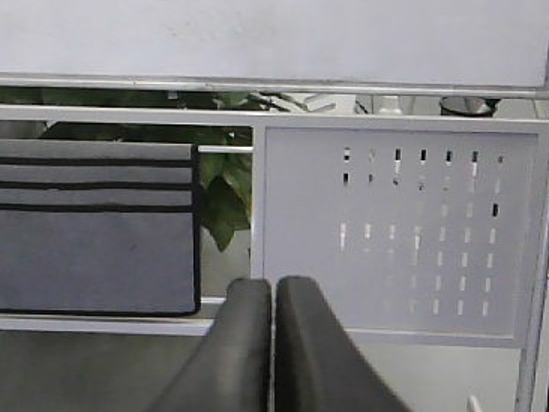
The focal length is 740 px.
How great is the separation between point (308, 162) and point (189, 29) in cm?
26.9

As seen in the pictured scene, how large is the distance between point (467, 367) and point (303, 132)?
1035 millimetres

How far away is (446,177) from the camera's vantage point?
113.5 cm

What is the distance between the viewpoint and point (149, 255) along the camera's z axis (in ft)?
3.893

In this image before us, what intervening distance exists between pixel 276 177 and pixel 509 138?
1.160ft

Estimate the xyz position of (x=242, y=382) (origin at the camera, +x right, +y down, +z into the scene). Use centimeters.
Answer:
(-0.4, 2.0, 8.6)

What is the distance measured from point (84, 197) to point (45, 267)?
140 mm

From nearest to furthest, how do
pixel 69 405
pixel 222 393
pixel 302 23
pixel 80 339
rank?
pixel 222 393, pixel 302 23, pixel 69 405, pixel 80 339

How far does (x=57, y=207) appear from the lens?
1159 mm

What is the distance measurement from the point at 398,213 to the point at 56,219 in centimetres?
53.5

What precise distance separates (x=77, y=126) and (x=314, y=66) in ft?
1.305

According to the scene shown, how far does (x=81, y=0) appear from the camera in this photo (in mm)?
1058

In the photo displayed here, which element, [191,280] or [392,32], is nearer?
[392,32]

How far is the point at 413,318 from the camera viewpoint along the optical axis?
1221 millimetres

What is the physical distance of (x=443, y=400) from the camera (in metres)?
1.768

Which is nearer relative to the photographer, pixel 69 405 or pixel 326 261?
pixel 326 261

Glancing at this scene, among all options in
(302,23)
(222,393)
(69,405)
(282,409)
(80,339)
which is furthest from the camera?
(80,339)

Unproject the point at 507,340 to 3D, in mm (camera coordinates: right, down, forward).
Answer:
(374, 216, 1223)

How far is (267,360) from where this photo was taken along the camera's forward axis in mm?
100

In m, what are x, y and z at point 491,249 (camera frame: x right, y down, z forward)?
(0.338, 0.068, 1.174)

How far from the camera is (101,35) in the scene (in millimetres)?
1075

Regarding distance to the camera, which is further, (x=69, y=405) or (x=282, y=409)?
(x=69, y=405)

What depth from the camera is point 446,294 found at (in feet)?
3.952
